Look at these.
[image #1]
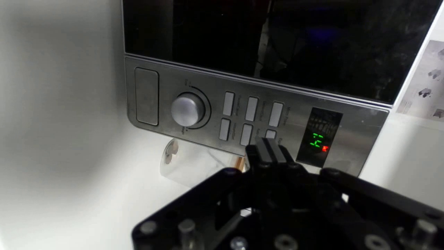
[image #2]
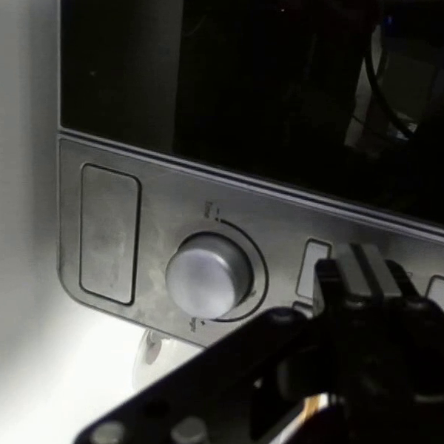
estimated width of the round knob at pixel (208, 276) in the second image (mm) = 34
